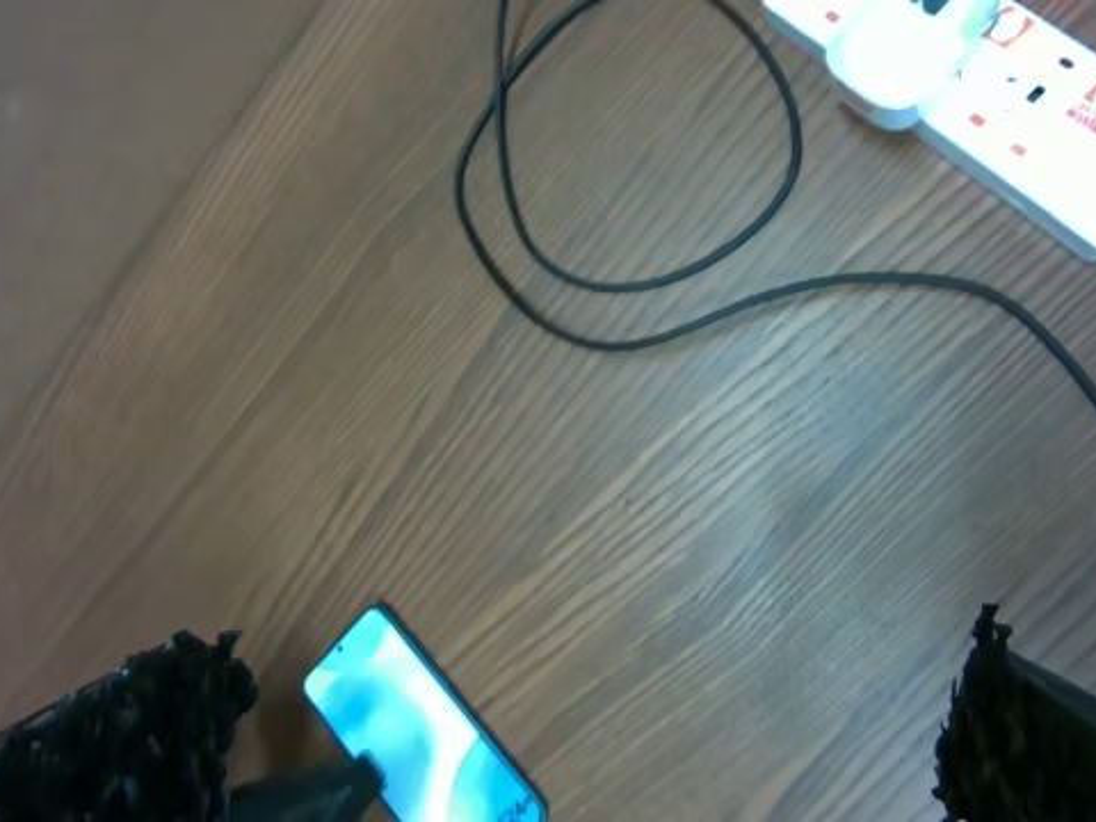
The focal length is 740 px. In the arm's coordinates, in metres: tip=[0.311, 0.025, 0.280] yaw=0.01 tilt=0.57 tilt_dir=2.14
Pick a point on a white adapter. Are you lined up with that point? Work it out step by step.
White adapter: pixel (882, 58)
Where the gripper would land: (791, 504)
Error right in the image ≈ 0.045 m
Error up in the image ≈ 0.199 m
Image right, in the arm's axes = (cos(yaw), sin(yaw)) = (cos(0.01), sin(0.01)) = (1.000, 0.010)
Image up, in the arm's axes = (-sin(yaw), cos(yaw)) = (-0.010, 1.000)
Move = error right * image right + error up * image up = 0.045 * (1.000, 0.010) + 0.199 * (-0.010, 1.000) = (0.043, 0.199) m
Target = tip + move = (0.311, 0.025) + (0.043, 0.199) = (0.354, 0.224) m
Distance to move = sqrt(0.043^2 + 0.199^2) = 0.204 m
Lined up (within 0.02 m)? 0.204 >= 0.02, so no
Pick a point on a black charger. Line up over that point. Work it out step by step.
Black charger: pixel (882, 281)
Where the gripper would land: (791, 504)
Error right in the image ≈ 0.045 m
Error up in the image ≈ 0.111 m
Image right, in the arm's axes = (cos(yaw), sin(yaw)) = (cos(0.01), sin(0.01)) = (1.000, 0.010)
Image up, in the arm's axes = (-sin(yaw), cos(yaw)) = (-0.010, 1.000)
Move = error right * image right + error up * image up = 0.045 * (1.000, 0.010) + 0.111 * (-0.010, 1.000) = (0.044, 0.111) m
Target = tip + move = (0.311, 0.025) + (0.044, 0.111) = (0.355, 0.136) m
Distance to move = sqrt(0.044^2 + 0.111^2) = 0.119 m
Lined up already (within 0.02 m)? 0.119 >= 0.02, so no
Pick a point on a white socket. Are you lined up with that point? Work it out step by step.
White socket: pixel (1042, 103)
Where the gripper would land: (791, 504)
Error right in the image ≈ 0.111 m
Error up in the image ≈ 0.180 m
Image right, in the arm's axes = (cos(yaw), sin(yaw)) = (cos(0.01), sin(0.01)) = (1.000, 0.010)
Image up, in the arm's axes = (-sin(yaw), cos(yaw)) = (-0.010, 1.000)
Move = error right * image right + error up * image up = 0.111 * (1.000, 0.010) + 0.180 * (-0.010, 1.000) = (0.109, 0.181) m
Target = tip + move = (0.311, 0.025) + (0.109, 0.181) = (0.420, 0.206) m
Distance to move = sqrt(0.109^2 + 0.181^2) = 0.211 m
Lined up (within 0.02 m)? 0.211 >= 0.02, so no
